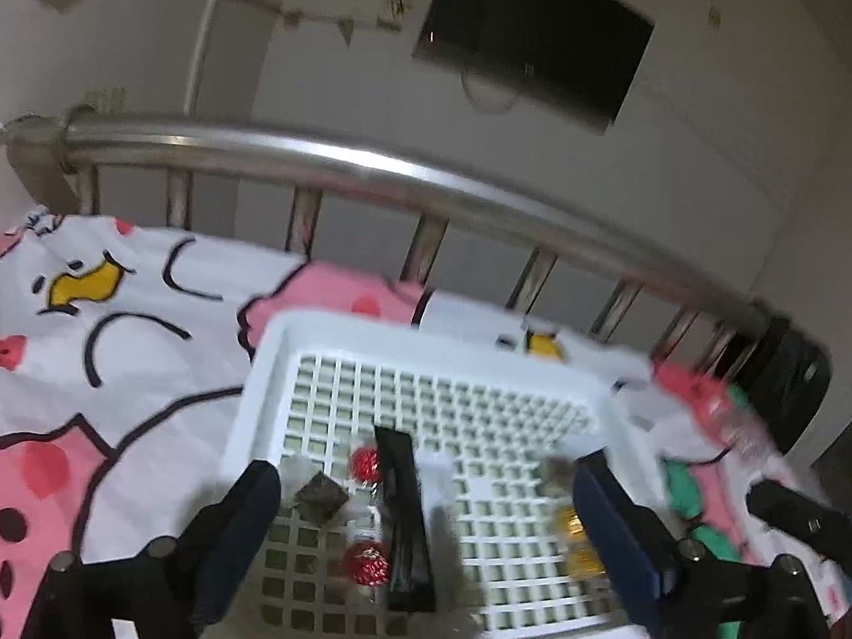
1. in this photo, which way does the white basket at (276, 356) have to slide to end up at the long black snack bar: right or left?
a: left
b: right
b
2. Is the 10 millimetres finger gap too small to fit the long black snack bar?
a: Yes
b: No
a
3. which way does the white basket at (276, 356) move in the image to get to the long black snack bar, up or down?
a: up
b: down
b
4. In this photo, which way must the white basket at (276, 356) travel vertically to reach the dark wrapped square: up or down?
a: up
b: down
b
